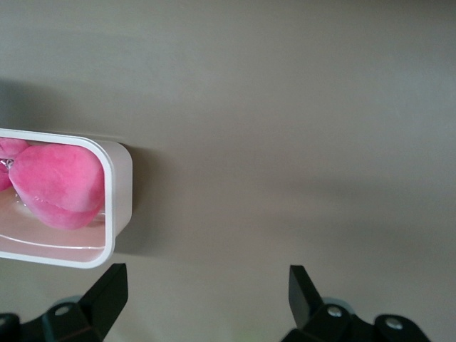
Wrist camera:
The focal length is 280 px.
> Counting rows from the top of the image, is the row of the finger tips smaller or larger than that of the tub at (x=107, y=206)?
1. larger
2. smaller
1
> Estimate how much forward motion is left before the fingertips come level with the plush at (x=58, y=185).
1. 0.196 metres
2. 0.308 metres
2
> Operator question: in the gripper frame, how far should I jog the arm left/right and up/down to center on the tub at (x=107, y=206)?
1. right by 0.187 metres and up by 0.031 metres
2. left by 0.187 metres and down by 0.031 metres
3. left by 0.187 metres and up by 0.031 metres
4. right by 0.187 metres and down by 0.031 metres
2
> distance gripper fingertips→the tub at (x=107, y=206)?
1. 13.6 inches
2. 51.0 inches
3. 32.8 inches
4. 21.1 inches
1
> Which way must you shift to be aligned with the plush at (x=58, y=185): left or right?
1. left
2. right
1
